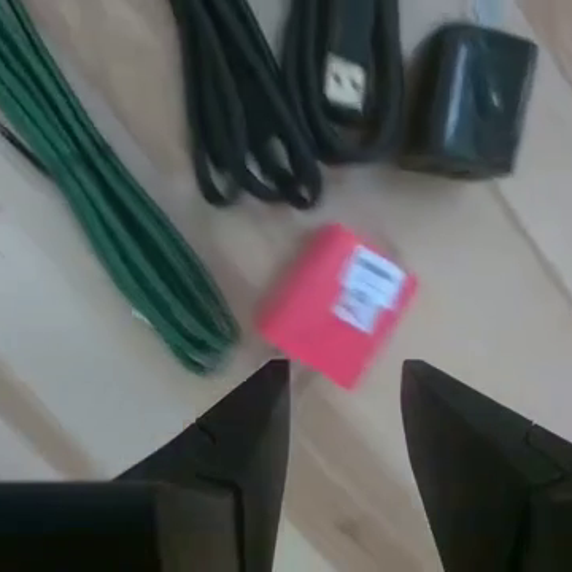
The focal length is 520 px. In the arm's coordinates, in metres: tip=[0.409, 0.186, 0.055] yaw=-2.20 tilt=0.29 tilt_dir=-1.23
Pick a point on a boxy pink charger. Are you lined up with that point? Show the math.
Boxy pink charger: pixel (337, 302)
Where the gripper would land: (320, 342)
Error right in the picture: about 0.005 m
Error up in the picture: about 0.011 m
Picture right, in the arm's axes = (cos(yaw), sin(yaw)) = (cos(-2.20), sin(-2.20)) = (-0.589, -0.808)
Picture up, in the arm's axes = (-sin(yaw), cos(yaw)) = (0.808, -0.589)
Move = error right * picture right + error up * picture up = 0.005 * (-0.589, -0.808) + 0.011 * (0.808, -0.589) = (0.006, -0.011) m
New position = tip + move = (0.409, 0.186) + (0.006, -0.011) = (0.415, 0.175) m
Distance to move = sqrt(0.006^2 + (-0.011)^2) = 0.013 m
Lined up (within 0.02 m)? 0.013 < 0.02, so yes
